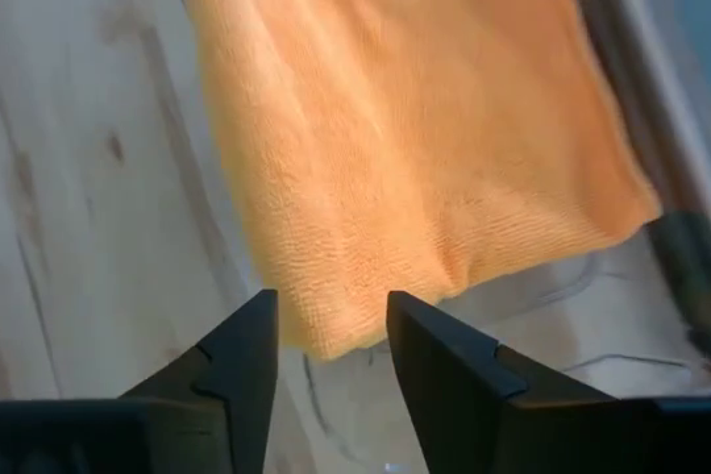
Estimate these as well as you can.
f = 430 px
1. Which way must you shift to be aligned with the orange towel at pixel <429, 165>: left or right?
Right
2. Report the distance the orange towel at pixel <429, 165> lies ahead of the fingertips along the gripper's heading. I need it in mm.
About 101 mm
